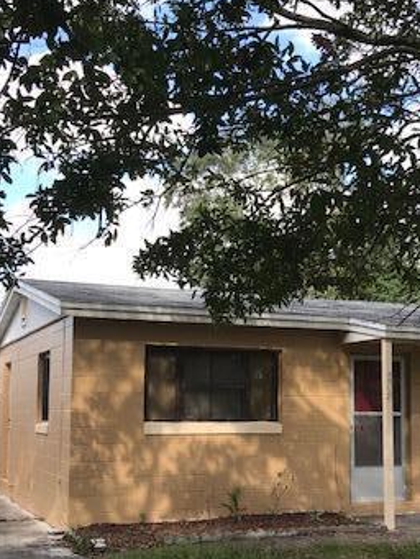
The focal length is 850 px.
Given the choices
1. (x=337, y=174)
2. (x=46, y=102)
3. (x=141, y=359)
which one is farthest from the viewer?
(x=141, y=359)

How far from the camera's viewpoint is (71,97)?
490 cm

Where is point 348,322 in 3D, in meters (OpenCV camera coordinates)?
(1.93, 0.60, 11.83)

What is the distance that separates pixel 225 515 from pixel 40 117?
25.3ft

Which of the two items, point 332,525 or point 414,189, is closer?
point 414,189

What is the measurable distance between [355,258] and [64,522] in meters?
5.95

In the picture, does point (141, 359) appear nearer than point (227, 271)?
No

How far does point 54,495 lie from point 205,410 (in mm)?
2251

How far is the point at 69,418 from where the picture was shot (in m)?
10.5

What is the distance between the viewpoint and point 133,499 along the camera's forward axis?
10.7 metres

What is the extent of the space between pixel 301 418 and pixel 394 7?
703 cm

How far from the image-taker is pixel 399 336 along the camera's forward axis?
11352 mm

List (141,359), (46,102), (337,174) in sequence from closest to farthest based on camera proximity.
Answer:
(46,102) → (337,174) → (141,359)

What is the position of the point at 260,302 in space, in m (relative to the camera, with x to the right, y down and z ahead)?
(0.36, 0.17, 6.06)

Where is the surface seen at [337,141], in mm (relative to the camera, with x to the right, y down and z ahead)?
(803, -863, 5440)

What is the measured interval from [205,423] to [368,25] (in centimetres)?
635

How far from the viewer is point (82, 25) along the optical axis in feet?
13.2

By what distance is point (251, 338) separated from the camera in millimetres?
11632

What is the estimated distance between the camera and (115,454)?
35.0ft

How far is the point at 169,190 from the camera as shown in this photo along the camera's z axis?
623 cm

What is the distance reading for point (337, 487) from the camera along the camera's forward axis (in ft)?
39.2

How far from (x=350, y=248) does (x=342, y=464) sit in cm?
715

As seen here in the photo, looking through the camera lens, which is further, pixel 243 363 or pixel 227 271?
pixel 243 363
